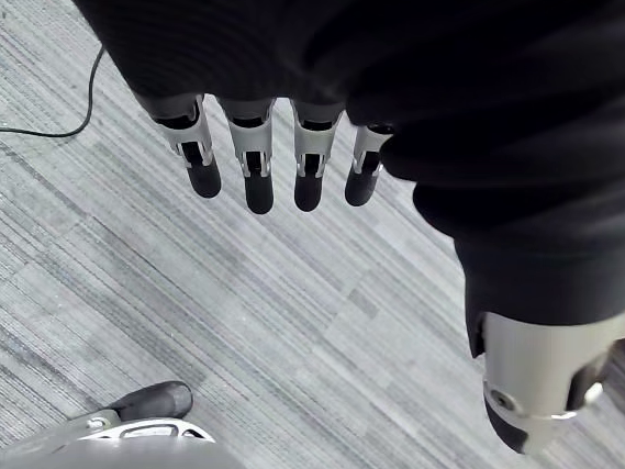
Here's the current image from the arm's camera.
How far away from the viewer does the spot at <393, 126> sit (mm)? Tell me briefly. I'd say 62 millimeters.
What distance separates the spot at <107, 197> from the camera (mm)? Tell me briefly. The camera is 592 millimeters from the spot at <107, 197>.
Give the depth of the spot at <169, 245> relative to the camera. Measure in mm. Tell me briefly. Looks like 591 millimeters.
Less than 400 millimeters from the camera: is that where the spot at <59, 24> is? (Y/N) N
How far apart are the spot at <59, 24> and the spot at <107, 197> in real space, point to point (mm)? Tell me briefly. That's roughly 358 millimeters.
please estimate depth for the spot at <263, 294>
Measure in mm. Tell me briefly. Approximately 603 millimeters.
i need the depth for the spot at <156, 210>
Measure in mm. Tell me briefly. Roughly 604 millimeters from the viewpoint.
